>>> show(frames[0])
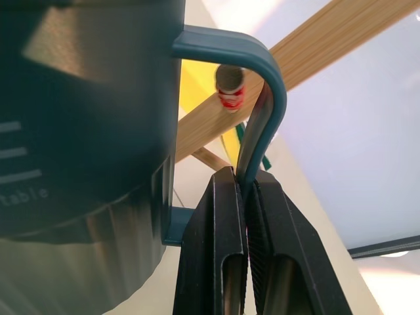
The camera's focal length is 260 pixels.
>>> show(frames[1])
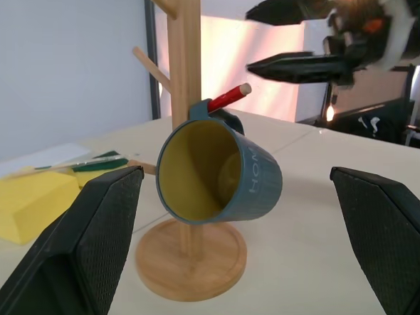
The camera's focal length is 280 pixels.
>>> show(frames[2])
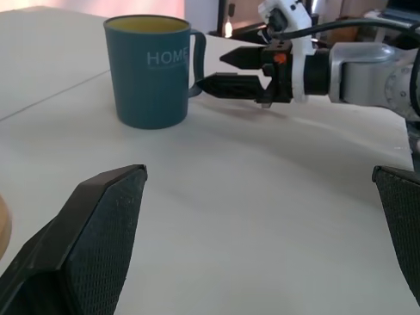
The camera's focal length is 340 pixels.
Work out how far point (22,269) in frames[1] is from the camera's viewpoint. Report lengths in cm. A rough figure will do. 6
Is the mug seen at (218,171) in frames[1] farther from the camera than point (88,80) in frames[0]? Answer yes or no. yes
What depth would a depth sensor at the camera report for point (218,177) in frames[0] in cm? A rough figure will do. 8
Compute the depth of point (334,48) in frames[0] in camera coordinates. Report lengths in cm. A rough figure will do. 12
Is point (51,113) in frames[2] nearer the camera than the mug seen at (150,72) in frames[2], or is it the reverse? mug seen at (150,72) in frames[2]
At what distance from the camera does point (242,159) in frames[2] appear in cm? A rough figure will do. 32
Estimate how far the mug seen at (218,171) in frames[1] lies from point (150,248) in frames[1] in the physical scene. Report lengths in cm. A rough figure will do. 14
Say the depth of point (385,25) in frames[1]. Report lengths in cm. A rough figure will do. 20
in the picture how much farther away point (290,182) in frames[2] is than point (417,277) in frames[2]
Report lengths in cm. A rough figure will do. 22
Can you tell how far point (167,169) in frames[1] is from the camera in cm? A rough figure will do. 22
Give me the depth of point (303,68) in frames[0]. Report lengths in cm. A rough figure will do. 13
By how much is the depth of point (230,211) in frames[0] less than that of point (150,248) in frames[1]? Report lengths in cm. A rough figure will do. 26
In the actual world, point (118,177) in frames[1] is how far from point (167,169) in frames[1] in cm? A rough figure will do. 14
